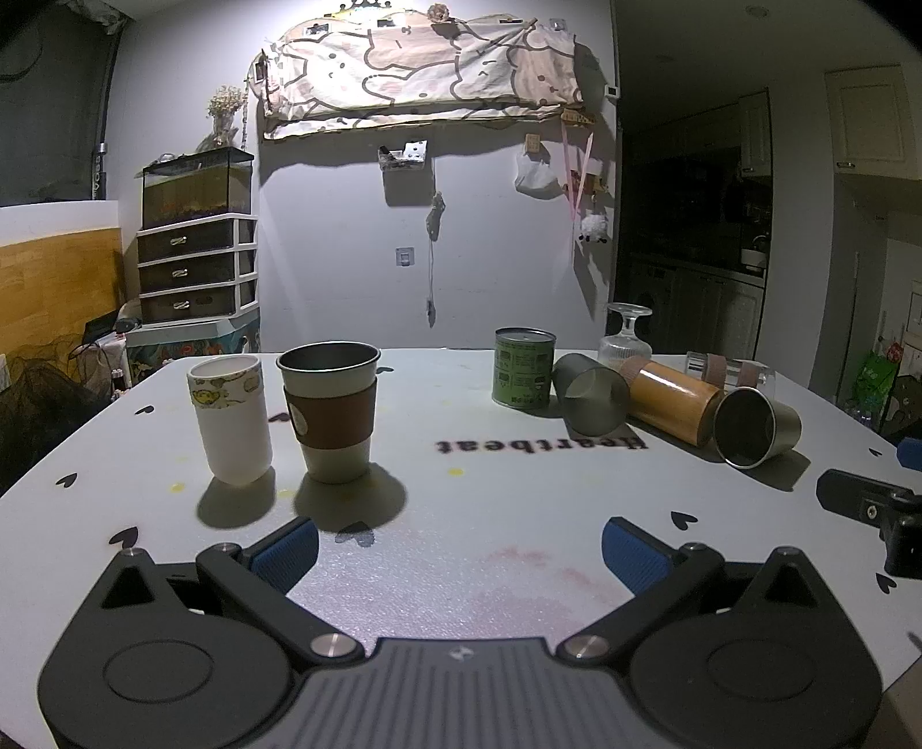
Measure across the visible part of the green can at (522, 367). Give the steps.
Physical span ≈ 6.5 cm
Edges: (494, 365), (551, 371)
Apparent span = √((551 - 494)² + (371 - 365)²) = 57 px
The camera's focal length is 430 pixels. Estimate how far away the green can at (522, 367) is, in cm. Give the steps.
Depth = focal length × physical span / apparent span = 430 × 6.5 / 57 = 49.0 cm
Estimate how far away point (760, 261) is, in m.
1.66
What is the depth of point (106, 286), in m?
0.98
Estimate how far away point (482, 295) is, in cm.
125.5
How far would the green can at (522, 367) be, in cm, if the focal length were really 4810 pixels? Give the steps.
Depth = focal length × physical span / apparent span = 4810 × 6.5 / 57 = 548.5 cm
